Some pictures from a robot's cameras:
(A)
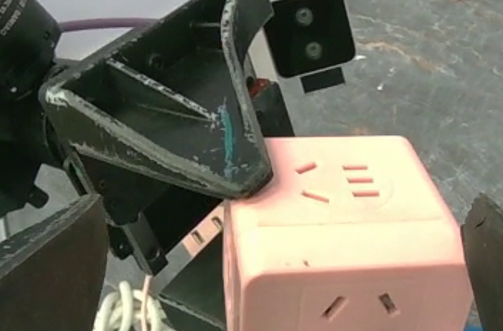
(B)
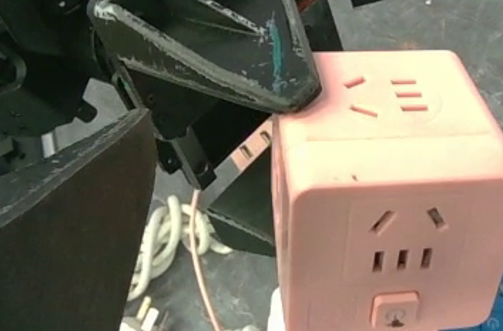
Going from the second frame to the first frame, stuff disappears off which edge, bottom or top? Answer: Bottom
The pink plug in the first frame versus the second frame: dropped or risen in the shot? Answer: Dropped
